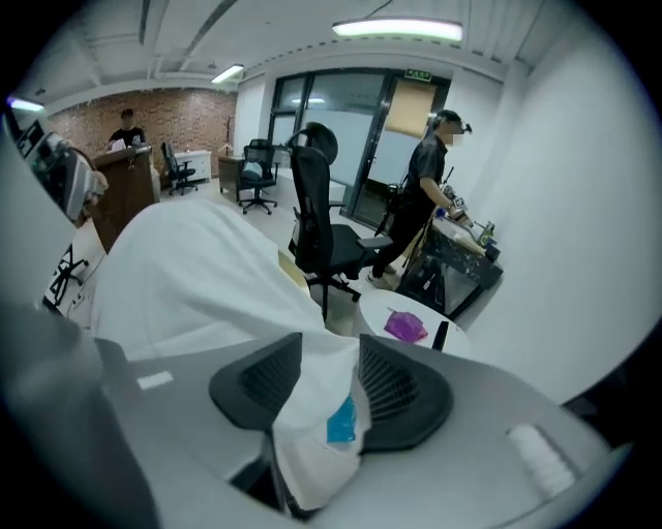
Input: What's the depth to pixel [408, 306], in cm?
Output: 79.6 centimeters
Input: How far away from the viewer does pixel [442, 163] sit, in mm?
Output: 821 millimeters
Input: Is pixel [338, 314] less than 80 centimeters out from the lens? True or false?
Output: false
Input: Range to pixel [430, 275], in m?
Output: 1.049 meters
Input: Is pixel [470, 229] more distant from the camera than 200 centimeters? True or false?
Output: false
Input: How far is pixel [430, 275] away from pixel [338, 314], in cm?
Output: 77.4 centimeters
